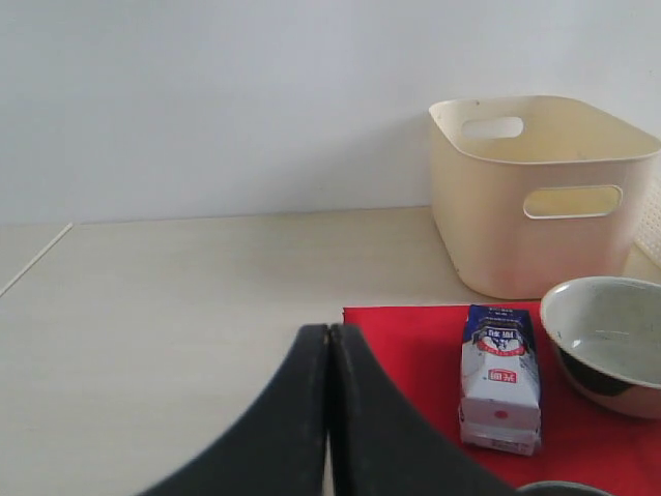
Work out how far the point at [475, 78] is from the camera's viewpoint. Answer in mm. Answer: Approximately 636 mm
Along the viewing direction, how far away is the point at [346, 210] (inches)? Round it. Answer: Approximately 28 in
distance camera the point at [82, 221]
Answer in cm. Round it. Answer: Approximately 72 cm
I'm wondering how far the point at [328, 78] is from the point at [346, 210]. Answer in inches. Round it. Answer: Approximately 7 in
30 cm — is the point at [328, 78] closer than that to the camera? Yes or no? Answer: No
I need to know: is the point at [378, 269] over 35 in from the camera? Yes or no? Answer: No
